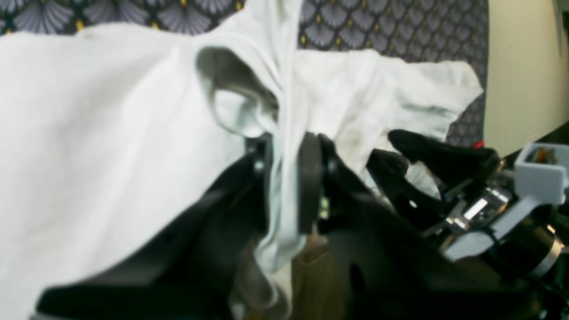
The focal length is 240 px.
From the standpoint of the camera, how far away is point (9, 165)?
0.111m

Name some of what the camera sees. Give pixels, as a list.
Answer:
- T-shirt (110,133)

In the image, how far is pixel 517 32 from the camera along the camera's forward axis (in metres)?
0.462

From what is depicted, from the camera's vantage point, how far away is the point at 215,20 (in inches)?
6.48

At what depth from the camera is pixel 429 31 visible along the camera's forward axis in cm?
30.6

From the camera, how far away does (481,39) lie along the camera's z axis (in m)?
0.381

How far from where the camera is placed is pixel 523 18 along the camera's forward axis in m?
0.471
